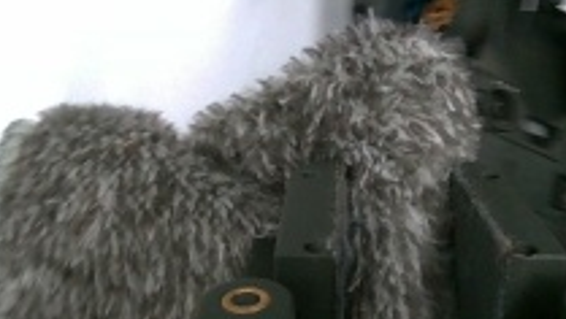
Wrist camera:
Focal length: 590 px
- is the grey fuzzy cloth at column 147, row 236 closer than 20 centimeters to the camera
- yes
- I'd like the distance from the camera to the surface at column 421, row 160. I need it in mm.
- It's 91 millimeters away.
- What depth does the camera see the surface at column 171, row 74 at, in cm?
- The surface at column 171, row 74 sits about 18.6 centimeters away.
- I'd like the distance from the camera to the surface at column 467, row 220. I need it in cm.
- Close to 8.4 centimeters.
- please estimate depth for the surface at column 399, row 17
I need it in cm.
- Maybe 16.6 centimeters.
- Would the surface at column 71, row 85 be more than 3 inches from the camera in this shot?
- yes
